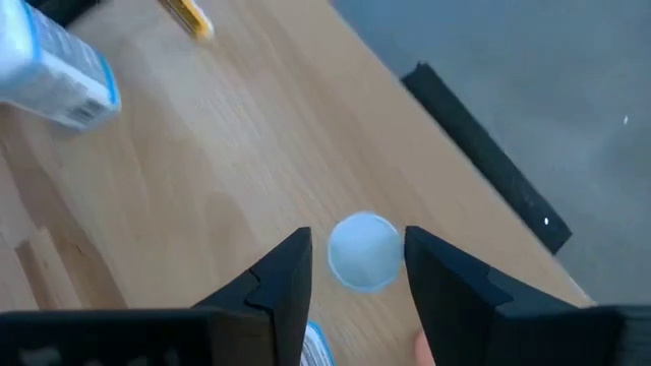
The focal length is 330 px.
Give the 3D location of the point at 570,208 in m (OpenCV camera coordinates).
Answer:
(0.770, 0.080, 1.059)

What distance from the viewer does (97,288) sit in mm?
346

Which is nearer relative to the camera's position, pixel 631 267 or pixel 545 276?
pixel 545 276

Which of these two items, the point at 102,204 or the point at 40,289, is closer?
the point at 102,204

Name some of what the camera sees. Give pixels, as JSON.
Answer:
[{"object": "white round cap", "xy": [363, 252]}]

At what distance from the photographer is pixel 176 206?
0.192 meters

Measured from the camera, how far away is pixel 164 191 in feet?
0.639

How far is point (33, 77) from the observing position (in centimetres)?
16.3

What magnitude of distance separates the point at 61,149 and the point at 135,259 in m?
0.092

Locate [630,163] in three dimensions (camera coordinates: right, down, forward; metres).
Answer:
(0.969, -0.069, 1.063)

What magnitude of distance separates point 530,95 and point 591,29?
1.094ft

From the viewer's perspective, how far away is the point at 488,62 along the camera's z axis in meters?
1.189

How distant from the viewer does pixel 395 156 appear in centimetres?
18.0

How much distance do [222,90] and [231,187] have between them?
0.062 meters

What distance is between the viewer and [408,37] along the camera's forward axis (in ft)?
4.087

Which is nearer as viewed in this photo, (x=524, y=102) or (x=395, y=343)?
(x=395, y=343)

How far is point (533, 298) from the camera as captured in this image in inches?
2.42

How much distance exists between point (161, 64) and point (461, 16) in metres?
1.311
